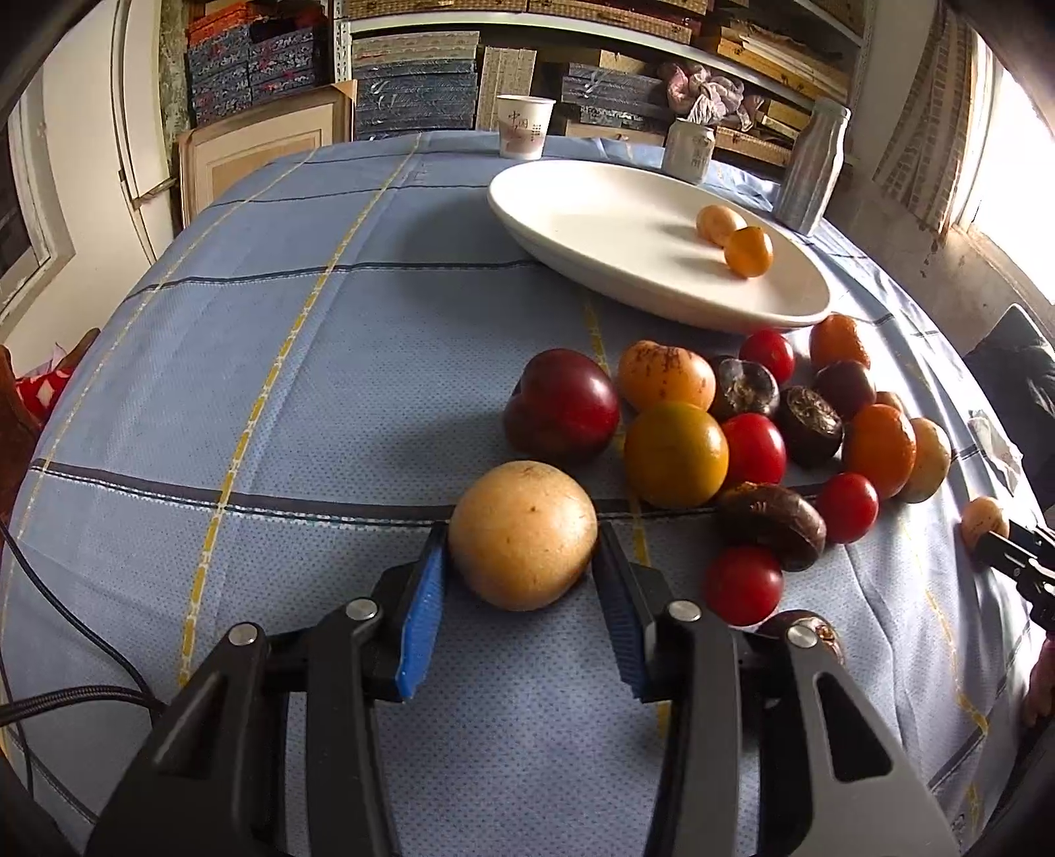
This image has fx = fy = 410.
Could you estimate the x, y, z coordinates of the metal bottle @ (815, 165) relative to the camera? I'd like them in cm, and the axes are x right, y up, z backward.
(38.1, 35.0, -33.1)
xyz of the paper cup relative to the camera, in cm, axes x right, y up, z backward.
(0.1, 37.7, -36.8)
